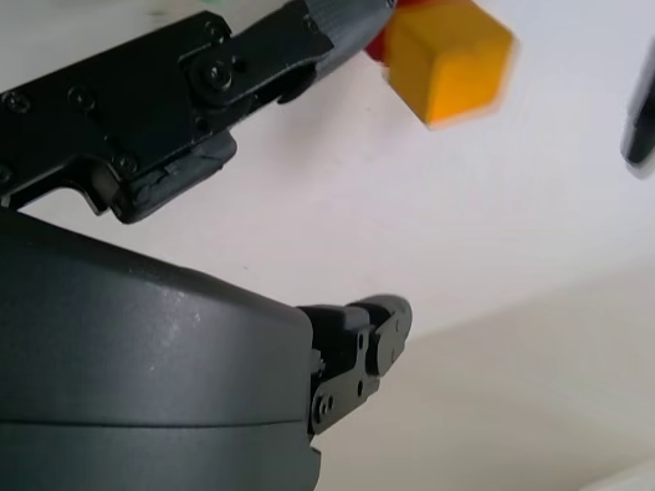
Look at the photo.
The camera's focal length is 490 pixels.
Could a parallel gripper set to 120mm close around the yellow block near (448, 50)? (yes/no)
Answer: yes
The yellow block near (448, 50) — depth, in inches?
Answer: 9.7in
